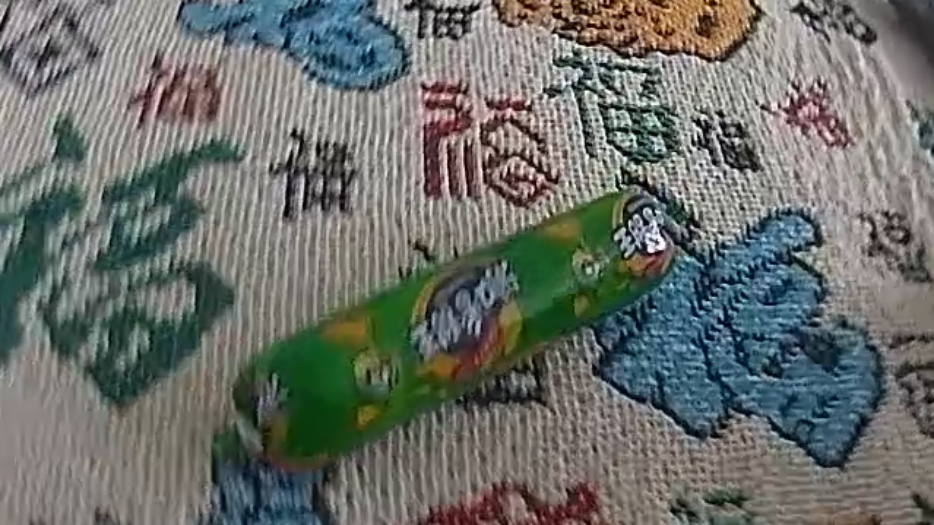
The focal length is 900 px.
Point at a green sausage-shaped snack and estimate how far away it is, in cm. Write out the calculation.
Location: (398, 353)
Opposite edges: (427, 270), (482, 380)
Span in pixels = √((482 - 427)² + (380 - 270)²) = 123 px
Real span ≈ 2.2 cm
Distance = focal length × real span / span in pixels = 900 × 2.2 / 123 = 16.1 cm
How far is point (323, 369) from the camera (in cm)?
14.7
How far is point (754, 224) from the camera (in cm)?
21.4
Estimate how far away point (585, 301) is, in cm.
17.0
